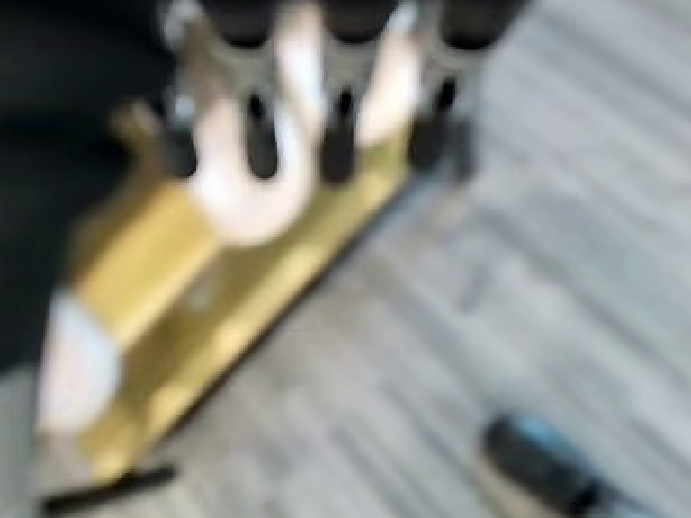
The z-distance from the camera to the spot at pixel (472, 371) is 0.631 m.
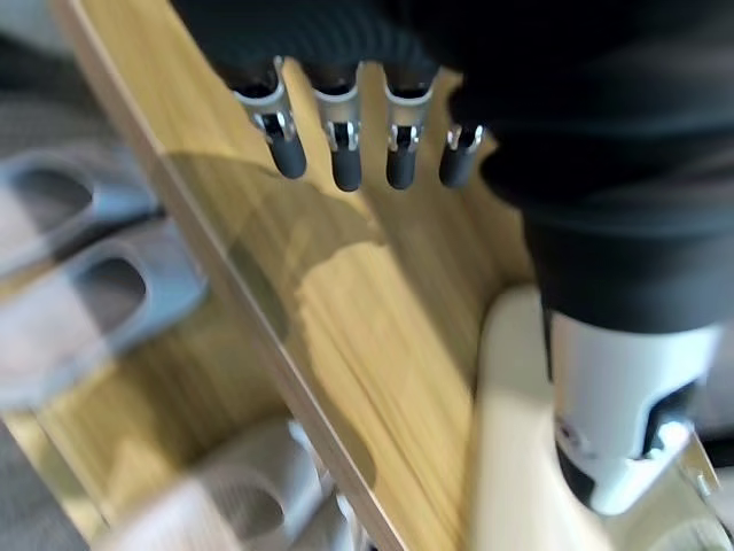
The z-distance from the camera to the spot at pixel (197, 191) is 0.154 m.
